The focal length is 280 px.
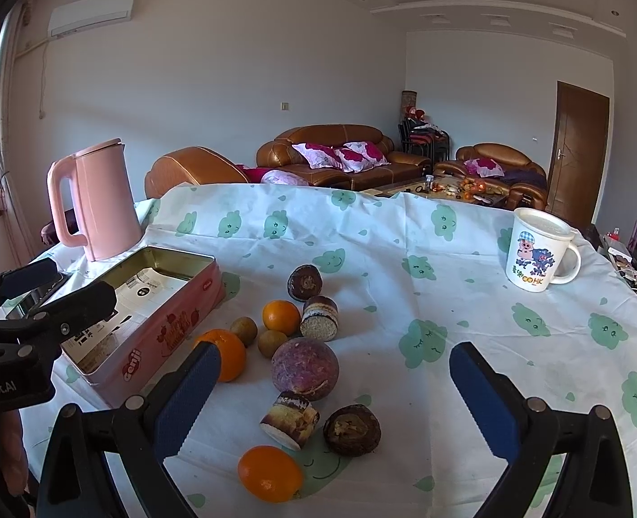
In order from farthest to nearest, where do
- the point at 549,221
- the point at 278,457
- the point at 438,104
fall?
the point at 438,104 > the point at 549,221 > the point at 278,457

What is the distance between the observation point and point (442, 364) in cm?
21.3

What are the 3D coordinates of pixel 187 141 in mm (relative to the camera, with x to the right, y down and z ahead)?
(-1211, -1069, 2153)

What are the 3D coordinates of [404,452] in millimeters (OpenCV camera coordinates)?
(56, 131, 147)

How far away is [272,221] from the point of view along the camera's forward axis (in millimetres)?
470

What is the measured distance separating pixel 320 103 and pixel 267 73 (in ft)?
2.733

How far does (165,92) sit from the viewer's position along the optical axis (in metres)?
1.818

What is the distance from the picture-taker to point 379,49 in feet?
10.621

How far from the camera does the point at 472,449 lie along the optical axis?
0.138 m

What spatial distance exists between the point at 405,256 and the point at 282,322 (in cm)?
22.6

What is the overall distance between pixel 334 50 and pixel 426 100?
184.9 centimetres

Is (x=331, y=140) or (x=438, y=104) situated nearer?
(x=331, y=140)

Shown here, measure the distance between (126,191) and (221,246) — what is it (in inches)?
9.56

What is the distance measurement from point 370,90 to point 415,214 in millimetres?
3896

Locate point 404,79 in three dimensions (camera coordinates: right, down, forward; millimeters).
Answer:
(1405, -3078, 3815)

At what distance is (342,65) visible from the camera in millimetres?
2972

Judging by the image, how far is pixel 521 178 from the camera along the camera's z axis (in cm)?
262.0

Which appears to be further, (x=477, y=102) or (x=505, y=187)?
(x=477, y=102)

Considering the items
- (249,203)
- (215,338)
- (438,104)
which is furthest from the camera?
(438,104)

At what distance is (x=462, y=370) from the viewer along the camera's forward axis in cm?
8.8

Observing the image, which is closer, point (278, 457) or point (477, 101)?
point (278, 457)

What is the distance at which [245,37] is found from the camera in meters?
2.053

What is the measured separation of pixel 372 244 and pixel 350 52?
12.391 ft
